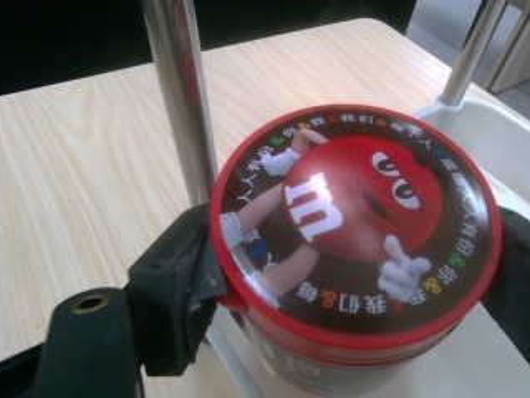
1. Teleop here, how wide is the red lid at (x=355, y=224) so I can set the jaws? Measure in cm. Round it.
6
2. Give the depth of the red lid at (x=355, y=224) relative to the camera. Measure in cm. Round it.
8
